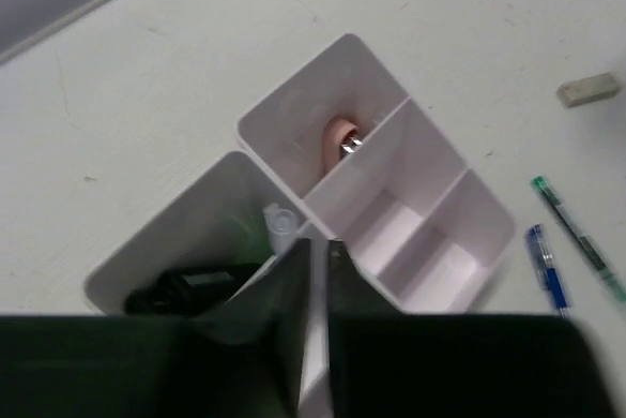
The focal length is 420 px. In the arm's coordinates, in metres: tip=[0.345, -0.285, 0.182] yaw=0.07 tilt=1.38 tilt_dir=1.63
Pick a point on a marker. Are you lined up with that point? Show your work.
Marker: at (589, 249)
Going straight down, the gripper lands at: (320, 337)
Error right in the picture ≈ 0.207 m
Error up in the picture ≈ 0.067 m
Picture right, in the arm's axes = (cos(yaw), sin(yaw)) = (cos(0.07), sin(0.07)) = (0.998, 0.070)
Picture up, in the arm's axes = (-sin(yaw), cos(yaw)) = (-0.070, 0.998)
Move = error right × picture right + error up × picture up = 0.207 × (0.998, 0.070) + 0.067 × (-0.070, 0.998) = (0.202, 0.081) m
Target = tip + move = (0.345, -0.285) + (0.202, 0.081) = (0.547, -0.204) m
Distance to move = √(0.202² + 0.081²) = 0.218 m
Lined up (within 0.02 m)? 0.218 ≥ 0.02, so no
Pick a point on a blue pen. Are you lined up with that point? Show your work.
Blue pen: at (540, 254)
Going straight down, the gripper lands at: (320, 337)
Error right in the picture ≈ 0.167 m
Error up in the picture ≈ 0.061 m
Picture right, in the arm's axes = (cos(yaw), sin(yaw)) = (cos(0.07), sin(0.07)) = (0.998, 0.070)
Picture up, in the arm's axes = (-sin(yaw), cos(yaw)) = (-0.070, 0.998)
Move = error right × picture right + error up × picture up = 0.167 × (0.998, 0.070) + 0.061 × (-0.070, 0.998) = (0.162, 0.073) m
Target = tip + move = (0.345, -0.285) + (0.162, 0.073) = (0.507, -0.212) m
Distance to move = √(0.162² + 0.073²) = 0.178 m
Lined up (within 0.02 m)? 0.178 ≥ 0.02, so no
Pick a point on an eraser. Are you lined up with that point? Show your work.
Eraser: at (602, 86)
Going straight down, the gripper lands at: (320, 337)
Error right in the picture ≈ 0.257 m
Error up in the picture ≈ 0.224 m
Picture right, in the arm's axes = (cos(yaw), sin(yaw)) = (cos(0.07), sin(0.07)) = (0.998, 0.070)
Picture up, in the arm's axes = (-sin(yaw), cos(yaw)) = (-0.070, 0.998)
Move = error right × picture right + error up × picture up = 0.257 × (0.998, 0.070) + 0.224 × (-0.070, 0.998) = (0.241, 0.242) m
Target = tip + move = (0.345, -0.285) + (0.241, 0.242) = (0.586, -0.043) m
Distance to move = √(0.241² + 0.242²) = 0.342 m
Lined up (within 0.02 m)? 0.342 ≥ 0.02, so no
